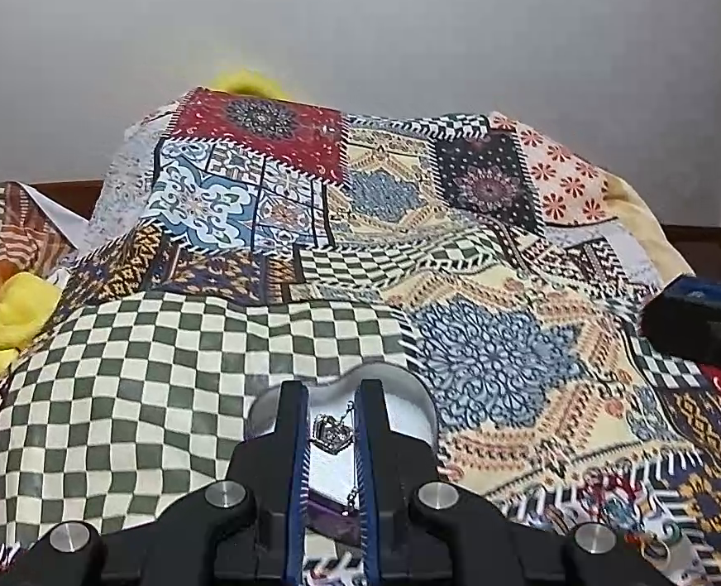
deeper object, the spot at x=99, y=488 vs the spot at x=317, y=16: The spot at x=317, y=16.
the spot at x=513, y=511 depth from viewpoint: 8.7 inches.
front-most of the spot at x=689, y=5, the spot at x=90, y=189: The spot at x=90, y=189.
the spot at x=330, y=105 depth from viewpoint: 55.1 inches.
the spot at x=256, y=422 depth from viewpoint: 9.4 inches.
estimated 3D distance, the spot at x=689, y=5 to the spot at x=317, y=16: 51.8 inches.
